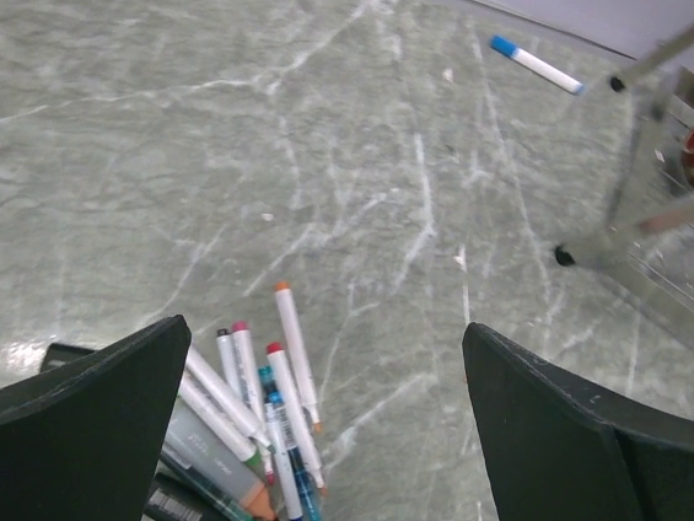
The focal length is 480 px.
Depth comparison between the spot at [392, 409] and the spot at [477, 194]: which is farther? Reply in plain English.
It's the spot at [477, 194].
How far away from the viewer does the spot at [288, 59] sit? Reply in plain English.
Close to 17.0 inches.
What's the depth to the spot at [71, 139]? Reply in plain English.
I'd estimate 13.6 inches.
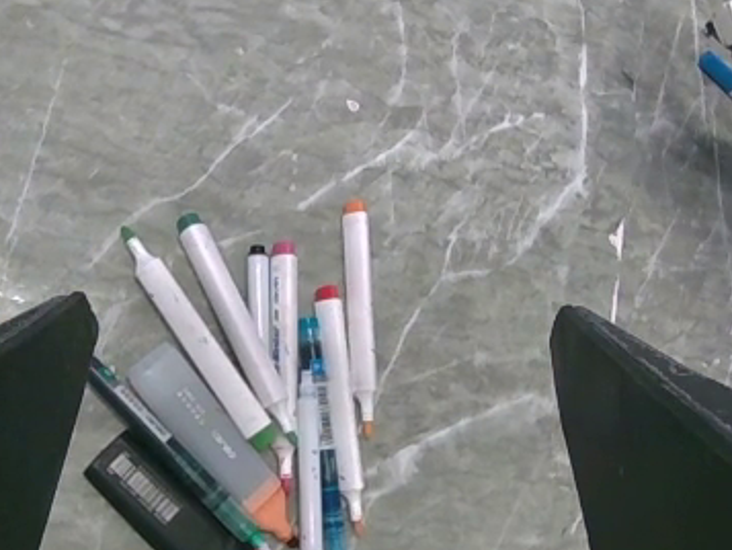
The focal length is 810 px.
Depth comparison between the spot at [19, 331] and the spot at [267, 181]: which is farther? Reply in plain English.
It's the spot at [267, 181].
How far away from the viewer does the spot at [634, 257] sit? Reply in plain English.
Close to 18.7 inches.
What's the depth to the spot at [177, 3]? Reply in plain English.
I'd estimate 15.2 inches.
